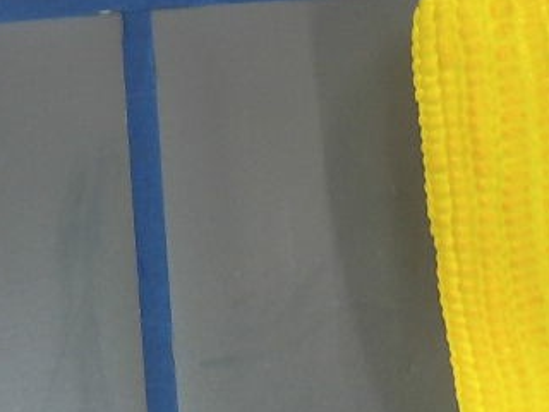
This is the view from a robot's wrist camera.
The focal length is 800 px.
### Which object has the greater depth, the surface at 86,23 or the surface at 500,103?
The surface at 86,23.

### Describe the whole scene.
A grey surface with faint smudges is marked by blue strips, one running down the left part and another along the top. At the right edge is part of a bright yellow object with a bumpy, ridged texture, and a darker shaded band lies beside it.

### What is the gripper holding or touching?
Can't tell; no gripper is visible

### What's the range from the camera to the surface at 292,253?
25.5 cm.

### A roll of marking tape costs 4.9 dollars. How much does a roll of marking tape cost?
4.9 dollars

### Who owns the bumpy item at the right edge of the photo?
The photo can't tell me who owns it.

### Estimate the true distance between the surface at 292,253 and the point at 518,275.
7.4 cm.

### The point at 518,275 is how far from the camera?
21.3 cm.

